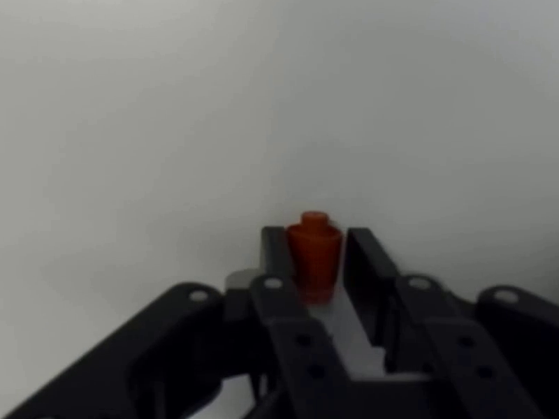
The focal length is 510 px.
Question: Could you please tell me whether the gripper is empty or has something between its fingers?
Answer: The gripper has a small object between its fingers.

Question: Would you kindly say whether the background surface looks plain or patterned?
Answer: Plain, with soft shading

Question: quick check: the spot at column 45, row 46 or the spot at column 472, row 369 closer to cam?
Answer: The spot at column 472, row 369

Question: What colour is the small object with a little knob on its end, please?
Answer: Reddish-orange

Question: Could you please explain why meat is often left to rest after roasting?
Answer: Resting helps the meat keep more of its juices when it is carved.

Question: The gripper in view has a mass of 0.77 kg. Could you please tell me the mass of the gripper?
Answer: 0.77 kg

